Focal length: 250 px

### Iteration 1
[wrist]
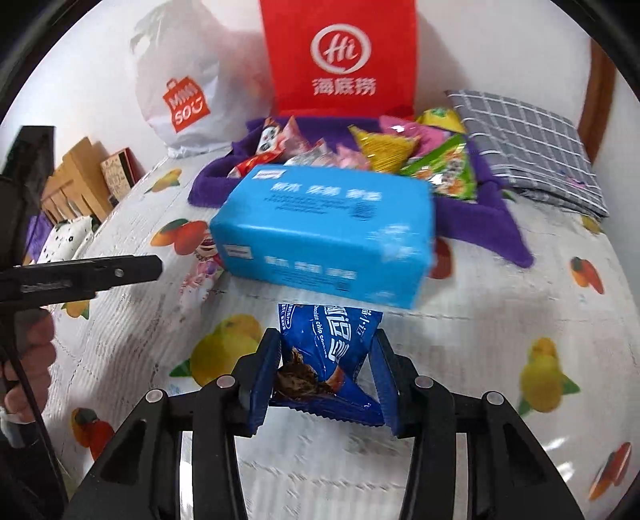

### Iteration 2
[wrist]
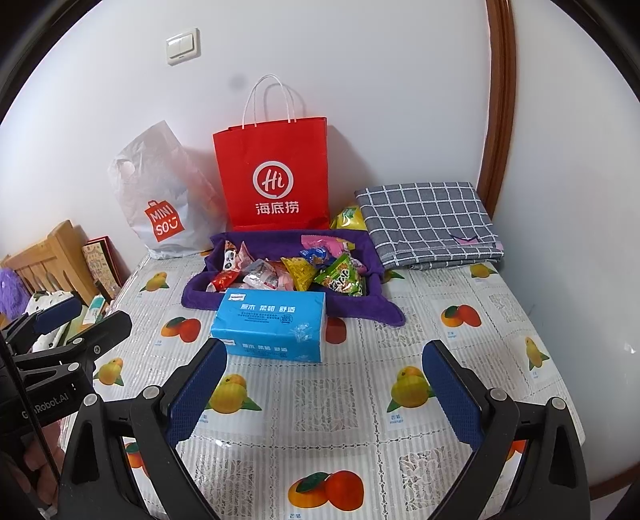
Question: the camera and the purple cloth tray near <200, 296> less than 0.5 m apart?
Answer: Yep.

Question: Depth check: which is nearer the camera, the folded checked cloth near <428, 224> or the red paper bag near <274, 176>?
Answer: The red paper bag.

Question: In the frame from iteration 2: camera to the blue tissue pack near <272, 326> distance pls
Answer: 0.310 m.

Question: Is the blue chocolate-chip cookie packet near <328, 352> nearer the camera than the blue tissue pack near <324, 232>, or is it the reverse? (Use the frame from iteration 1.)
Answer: The blue chocolate-chip cookie packet.

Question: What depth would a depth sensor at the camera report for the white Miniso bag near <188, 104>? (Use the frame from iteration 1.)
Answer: 0.303 m.

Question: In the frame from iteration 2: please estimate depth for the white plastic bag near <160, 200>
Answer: 0.429 m.

